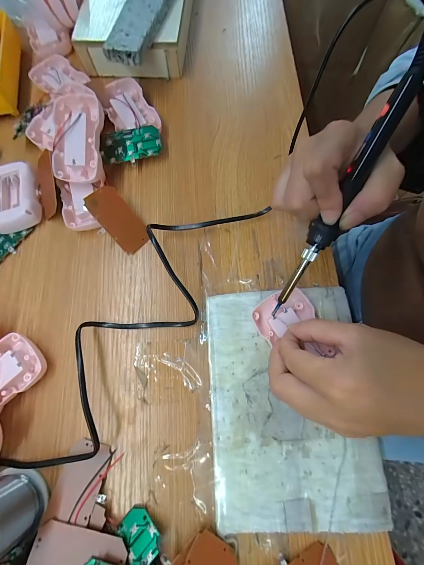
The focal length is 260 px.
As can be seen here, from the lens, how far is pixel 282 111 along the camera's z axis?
0.340 metres

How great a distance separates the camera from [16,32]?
37.6 centimetres

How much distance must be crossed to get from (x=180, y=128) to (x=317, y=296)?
267 mm

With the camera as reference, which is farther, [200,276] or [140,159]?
[140,159]

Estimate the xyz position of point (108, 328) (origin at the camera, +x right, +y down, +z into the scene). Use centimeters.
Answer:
(-10.7, 4.8, 26.6)

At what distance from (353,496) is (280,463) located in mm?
62

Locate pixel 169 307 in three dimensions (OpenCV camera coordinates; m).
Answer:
(-0.044, 0.027, 0.270)

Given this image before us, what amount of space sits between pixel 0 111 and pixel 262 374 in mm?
460

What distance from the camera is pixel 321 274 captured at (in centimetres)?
27.6

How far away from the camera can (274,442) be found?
225 millimetres

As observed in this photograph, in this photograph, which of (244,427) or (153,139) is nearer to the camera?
(244,427)

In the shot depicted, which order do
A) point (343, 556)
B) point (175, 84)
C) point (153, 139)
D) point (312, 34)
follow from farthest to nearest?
point (312, 34), point (175, 84), point (153, 139), point (343, 556)

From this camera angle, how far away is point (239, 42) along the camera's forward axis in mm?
383

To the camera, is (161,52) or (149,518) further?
(161,52)

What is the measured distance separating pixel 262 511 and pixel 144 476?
0.341ft

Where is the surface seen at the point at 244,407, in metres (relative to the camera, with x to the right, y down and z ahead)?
(0.030, 0.115, 0.235)

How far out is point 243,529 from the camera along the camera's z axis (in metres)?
0.210

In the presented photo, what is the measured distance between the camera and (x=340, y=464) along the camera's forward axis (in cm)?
22.0

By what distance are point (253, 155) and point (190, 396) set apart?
0.934 feet

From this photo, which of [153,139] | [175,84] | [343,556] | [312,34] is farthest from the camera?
[312,34]

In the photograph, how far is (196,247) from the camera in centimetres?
29.2

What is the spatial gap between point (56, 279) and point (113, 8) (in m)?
0.356

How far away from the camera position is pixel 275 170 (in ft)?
1.031
